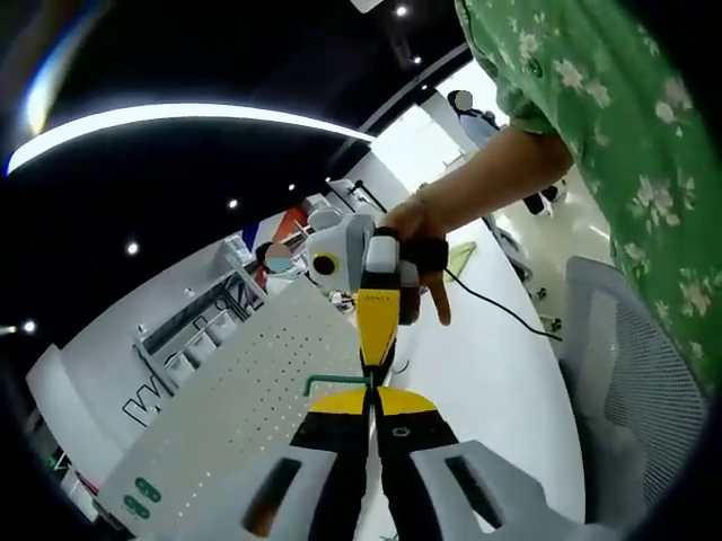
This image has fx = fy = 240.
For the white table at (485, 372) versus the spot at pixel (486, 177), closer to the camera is the spot at pixel (486, 177).
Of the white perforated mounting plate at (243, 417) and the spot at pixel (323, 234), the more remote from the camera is the white perforated mounting plate at (243, 417).
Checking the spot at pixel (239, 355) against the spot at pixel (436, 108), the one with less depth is the spot at pixel (239, 355).
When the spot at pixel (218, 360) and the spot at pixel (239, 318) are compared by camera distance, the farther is the spot at pixel (239, 318).
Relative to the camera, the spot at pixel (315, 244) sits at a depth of 231mm.
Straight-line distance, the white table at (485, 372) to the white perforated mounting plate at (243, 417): 444mm.
